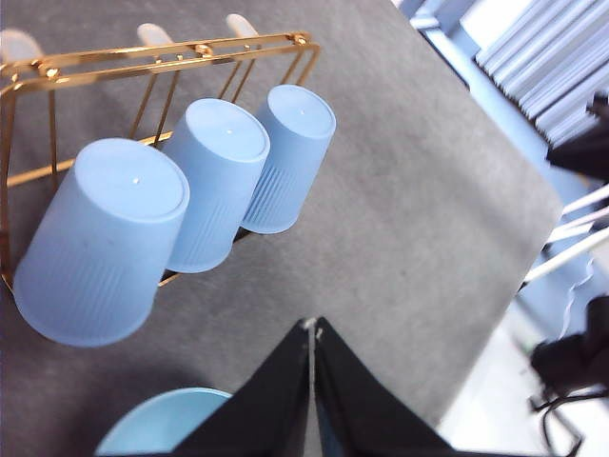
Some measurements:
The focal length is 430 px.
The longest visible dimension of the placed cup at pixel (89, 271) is 128 millimeters.
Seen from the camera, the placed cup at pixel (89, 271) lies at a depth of 226 millimeters.
